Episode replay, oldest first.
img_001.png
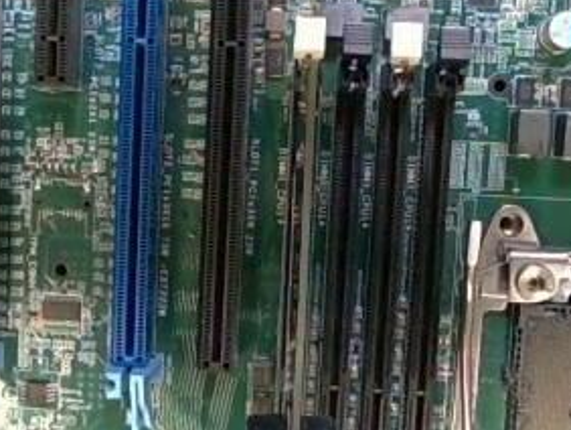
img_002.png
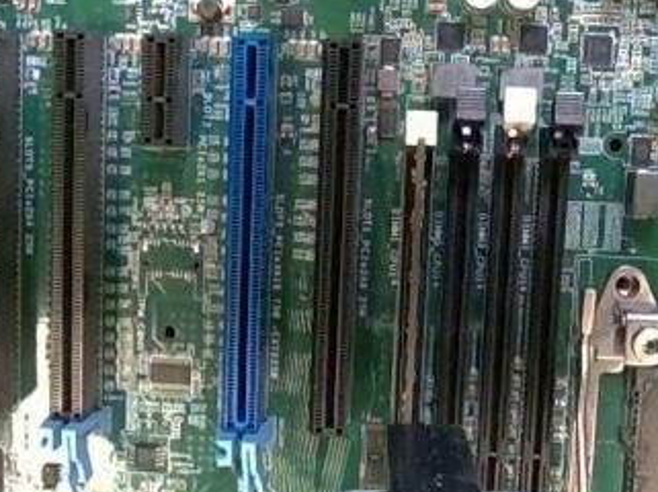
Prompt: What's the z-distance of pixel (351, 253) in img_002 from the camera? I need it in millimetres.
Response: Close to 184 millimetres.

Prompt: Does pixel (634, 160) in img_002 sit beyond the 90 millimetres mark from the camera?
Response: Yep.

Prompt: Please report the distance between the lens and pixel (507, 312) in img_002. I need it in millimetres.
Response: 186 millimetres or so.

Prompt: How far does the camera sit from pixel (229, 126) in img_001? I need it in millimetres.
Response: 185 millimetres from the camera.

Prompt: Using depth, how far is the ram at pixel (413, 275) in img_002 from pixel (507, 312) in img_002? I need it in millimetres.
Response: Just about 24 millimetres.

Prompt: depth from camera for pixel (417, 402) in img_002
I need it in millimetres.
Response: Roughly 190 millimetres.

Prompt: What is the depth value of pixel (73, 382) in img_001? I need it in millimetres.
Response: Pixel (73, 382) in img_001 sits about 195 millimetres away.

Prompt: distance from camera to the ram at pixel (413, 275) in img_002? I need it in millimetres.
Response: It's roughly 186 millimetres from the lens.

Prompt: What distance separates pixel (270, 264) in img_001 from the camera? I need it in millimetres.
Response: 193 millimetres or so.

